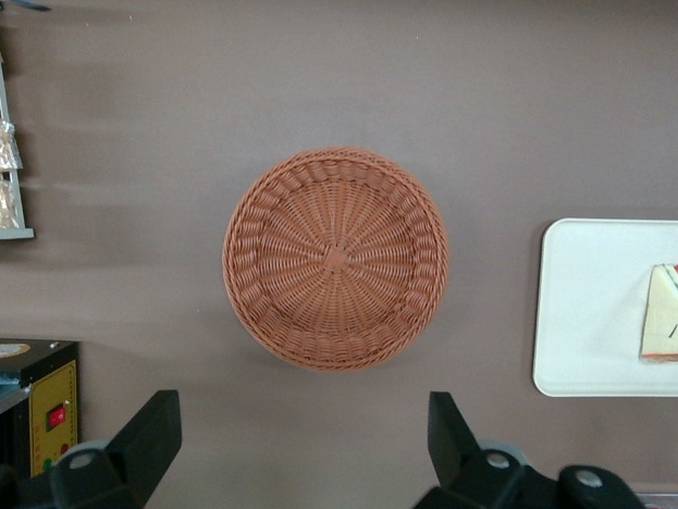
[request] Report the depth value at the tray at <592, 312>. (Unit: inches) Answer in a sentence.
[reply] Seen from the camera, the tray at <592, 312> lies at a depth of 24.4 in.
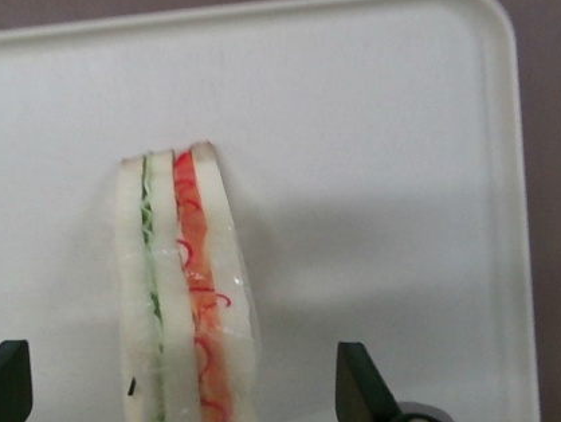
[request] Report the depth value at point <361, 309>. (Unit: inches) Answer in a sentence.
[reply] Seen from the camera, point <361, 309> lies at a depth of 11.2 in.
